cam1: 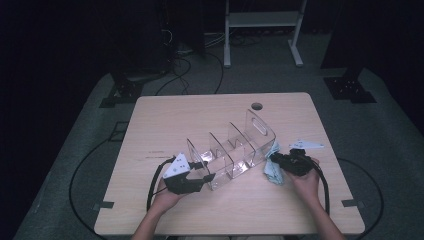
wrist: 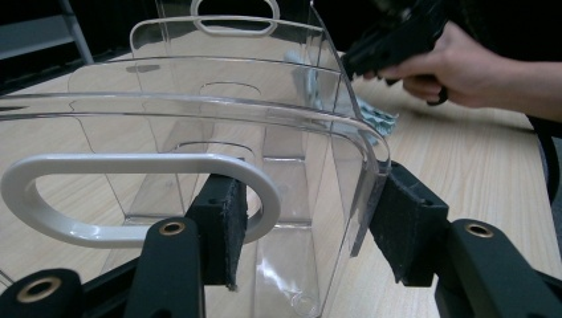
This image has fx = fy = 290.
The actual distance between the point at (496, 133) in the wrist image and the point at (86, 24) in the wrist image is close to 2.53 m.
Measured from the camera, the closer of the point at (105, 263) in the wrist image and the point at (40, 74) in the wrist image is the point at (105, 263) in the wrist image.
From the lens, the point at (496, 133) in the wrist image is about 0.33 m away.
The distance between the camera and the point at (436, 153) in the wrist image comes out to 0.30 m.
